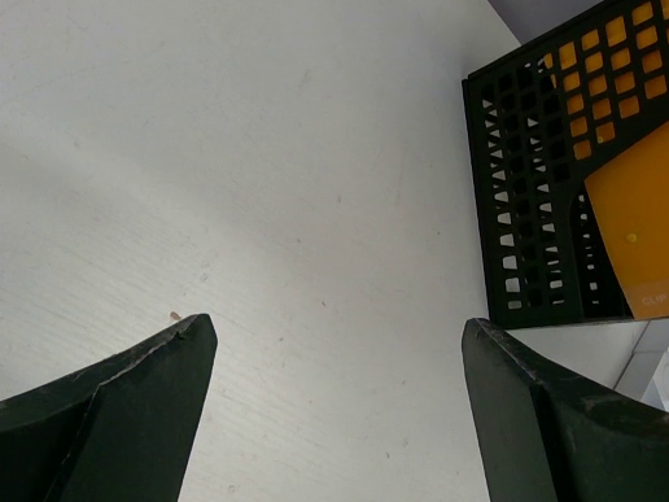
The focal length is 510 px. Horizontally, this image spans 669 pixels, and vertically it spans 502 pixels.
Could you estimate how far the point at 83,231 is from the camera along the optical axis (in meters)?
0.27

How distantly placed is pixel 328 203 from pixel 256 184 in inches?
2.38

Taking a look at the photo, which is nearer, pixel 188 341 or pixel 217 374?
pixel 188 341

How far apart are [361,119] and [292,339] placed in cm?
18.9

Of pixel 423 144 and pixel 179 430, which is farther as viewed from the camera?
pixel 423 144

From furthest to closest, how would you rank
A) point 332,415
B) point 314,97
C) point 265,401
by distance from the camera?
1. point 314,97
2. point 332,415
3. point 265,401

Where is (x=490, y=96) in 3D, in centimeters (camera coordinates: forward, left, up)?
(49.8, -15.4, 15.1)

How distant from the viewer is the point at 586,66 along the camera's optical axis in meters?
0.42

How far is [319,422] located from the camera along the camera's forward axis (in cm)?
33.6

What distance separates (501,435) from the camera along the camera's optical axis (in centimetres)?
10.8

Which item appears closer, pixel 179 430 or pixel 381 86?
pixel 179 430

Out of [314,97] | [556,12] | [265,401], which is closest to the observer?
[265,401]

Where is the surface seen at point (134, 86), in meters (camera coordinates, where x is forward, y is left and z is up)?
(0.305, 0.117, 0.096)

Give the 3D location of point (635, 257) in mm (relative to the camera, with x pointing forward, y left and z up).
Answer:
(403, -246, -5)

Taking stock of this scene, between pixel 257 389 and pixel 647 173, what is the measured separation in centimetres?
33.5

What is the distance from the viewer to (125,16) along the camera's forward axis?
1.017 ft

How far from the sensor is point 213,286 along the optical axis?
0.31 m

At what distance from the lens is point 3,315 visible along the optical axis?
0.796 ft

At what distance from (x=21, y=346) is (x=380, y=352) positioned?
231 mm

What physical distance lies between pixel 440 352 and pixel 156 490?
339 millimetres

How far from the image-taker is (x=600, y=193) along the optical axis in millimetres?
418

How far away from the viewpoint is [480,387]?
0.12 m

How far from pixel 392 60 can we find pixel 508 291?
0.778ft
